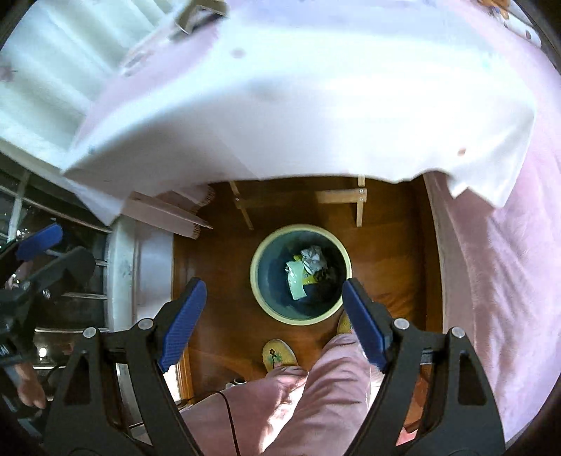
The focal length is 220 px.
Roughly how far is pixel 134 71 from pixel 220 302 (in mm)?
759

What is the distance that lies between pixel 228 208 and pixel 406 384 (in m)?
0.832

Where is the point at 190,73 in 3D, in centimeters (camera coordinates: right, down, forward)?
(-7.9, -13.7, 15.5)

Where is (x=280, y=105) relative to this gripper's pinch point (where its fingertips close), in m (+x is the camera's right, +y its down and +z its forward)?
(0.002, -0.117, 0.008)

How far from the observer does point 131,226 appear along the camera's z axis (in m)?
0.587

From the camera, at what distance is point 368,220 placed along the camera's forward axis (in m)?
0.689

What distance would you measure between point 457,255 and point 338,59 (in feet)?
1.218

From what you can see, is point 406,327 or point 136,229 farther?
point 136,229

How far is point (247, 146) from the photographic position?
0.183 meters

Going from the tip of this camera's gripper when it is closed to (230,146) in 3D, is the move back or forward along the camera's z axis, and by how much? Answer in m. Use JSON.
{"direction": "forward", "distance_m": 0.054}

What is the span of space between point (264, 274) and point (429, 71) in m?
0.544

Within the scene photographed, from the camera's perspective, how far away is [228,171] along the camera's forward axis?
0.737 feet

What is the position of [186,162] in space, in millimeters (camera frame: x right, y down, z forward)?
(-94, -60, 206)

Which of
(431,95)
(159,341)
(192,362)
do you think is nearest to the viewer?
(159,341)

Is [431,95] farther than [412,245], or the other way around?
[412,245]

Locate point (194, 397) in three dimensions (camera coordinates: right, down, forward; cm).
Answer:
(-36.8, 79.5, 67.0)

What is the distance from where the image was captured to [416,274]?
1.957ft

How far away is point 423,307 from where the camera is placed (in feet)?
1.840

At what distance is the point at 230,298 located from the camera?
2.449 feet

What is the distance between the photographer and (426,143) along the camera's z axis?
0.495ft

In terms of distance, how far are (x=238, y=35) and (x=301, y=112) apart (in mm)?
123

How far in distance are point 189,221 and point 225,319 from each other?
0.382 m

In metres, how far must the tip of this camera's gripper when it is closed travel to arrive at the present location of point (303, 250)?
0.526

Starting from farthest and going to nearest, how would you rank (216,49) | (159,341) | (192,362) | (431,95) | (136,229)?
1. (192,362)
2. (136,229)
3. (216,49)
4. (431,95)
5. (159,341)

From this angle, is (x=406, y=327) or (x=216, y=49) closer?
(x=406, y=327)

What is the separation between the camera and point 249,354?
0.674 metres

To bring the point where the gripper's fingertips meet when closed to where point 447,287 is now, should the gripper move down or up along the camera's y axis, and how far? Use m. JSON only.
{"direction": "down", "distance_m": 0.102}
